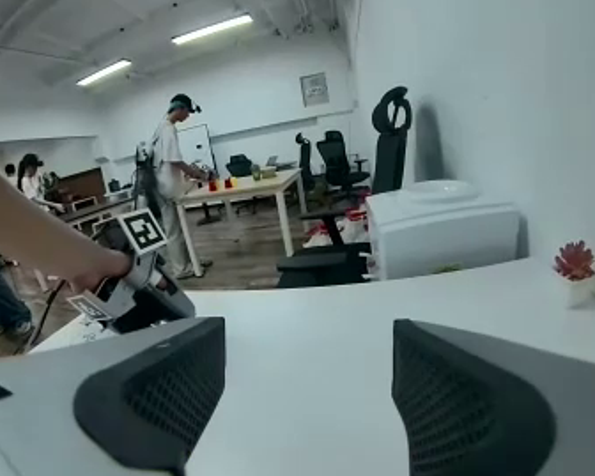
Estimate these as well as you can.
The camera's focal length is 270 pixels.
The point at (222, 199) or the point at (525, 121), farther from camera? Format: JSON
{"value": "point at (222, 199)"}
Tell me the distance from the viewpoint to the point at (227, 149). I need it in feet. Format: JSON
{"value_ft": 16.7}
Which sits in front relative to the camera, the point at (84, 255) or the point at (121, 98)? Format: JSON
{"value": "point at (84, 255)"}
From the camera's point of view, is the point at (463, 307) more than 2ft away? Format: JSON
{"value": false}
